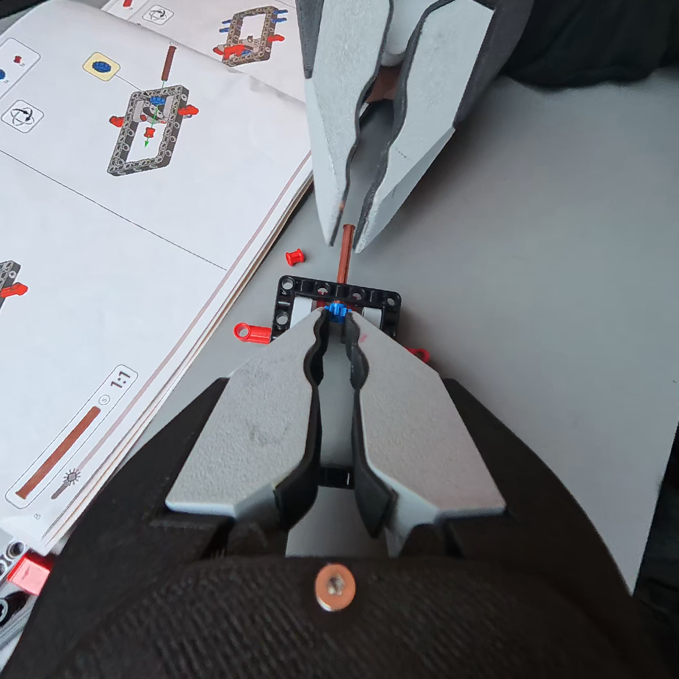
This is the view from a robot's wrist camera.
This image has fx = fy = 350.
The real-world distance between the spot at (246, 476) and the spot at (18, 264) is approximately 7.2 inches.
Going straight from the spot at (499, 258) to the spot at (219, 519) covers 8.0 inches.
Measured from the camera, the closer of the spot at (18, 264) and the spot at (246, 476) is the spot at (246, 476).
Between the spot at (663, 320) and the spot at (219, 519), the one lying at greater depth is the spot at (663, 320).
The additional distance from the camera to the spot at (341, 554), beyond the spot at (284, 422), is 2.4 inches.
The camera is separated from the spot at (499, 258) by 8.2 inches.
